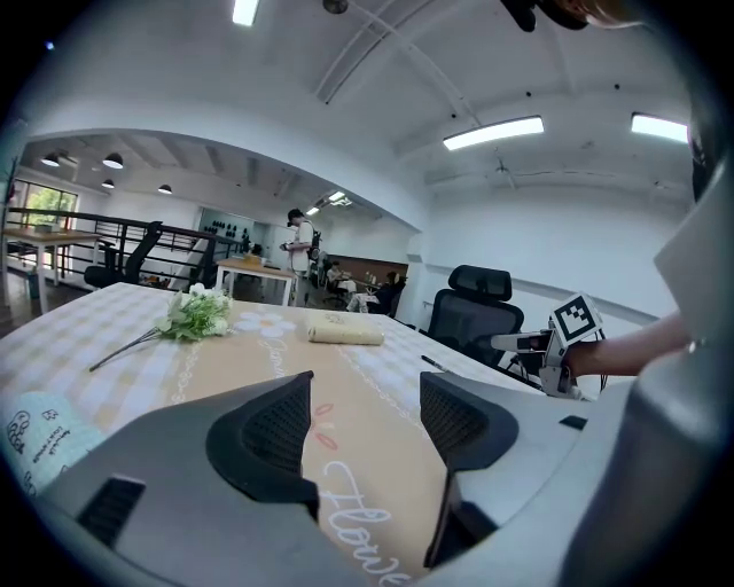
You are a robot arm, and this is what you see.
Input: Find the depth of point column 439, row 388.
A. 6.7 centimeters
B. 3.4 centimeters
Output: A
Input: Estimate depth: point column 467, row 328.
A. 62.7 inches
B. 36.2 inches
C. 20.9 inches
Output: B
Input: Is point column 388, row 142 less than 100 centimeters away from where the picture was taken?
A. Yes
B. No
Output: B
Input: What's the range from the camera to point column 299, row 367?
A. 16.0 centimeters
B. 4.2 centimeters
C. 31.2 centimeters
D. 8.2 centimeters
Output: C
